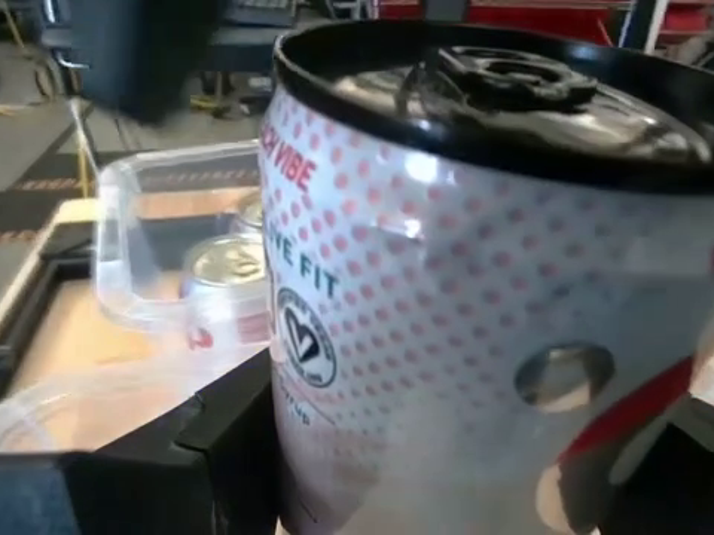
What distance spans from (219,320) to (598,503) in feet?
0.665

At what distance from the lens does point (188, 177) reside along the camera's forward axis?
36.7 centimetres

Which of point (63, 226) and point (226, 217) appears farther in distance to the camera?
point (63, 226)

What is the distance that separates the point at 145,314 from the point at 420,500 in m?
0.198

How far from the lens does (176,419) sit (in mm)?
68

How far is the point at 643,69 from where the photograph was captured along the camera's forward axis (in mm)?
72

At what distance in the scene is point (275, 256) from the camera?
61mm

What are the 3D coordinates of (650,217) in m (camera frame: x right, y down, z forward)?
(0.027, -0.005, 0.042)

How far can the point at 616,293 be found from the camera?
0.147ft

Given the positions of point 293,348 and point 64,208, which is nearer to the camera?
point 293,348

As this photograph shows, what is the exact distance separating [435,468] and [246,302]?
0.195m

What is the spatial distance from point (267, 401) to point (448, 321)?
1.62 inches

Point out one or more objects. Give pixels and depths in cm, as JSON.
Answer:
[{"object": "black-topped can", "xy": [502, 297], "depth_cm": 4.7}]

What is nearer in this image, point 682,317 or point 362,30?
point 682,317

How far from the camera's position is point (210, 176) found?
0.369 metres

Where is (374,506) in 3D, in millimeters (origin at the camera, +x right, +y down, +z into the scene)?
(2, 34, 68)

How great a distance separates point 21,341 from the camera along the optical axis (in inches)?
15.69

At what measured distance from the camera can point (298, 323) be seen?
2.38 inches
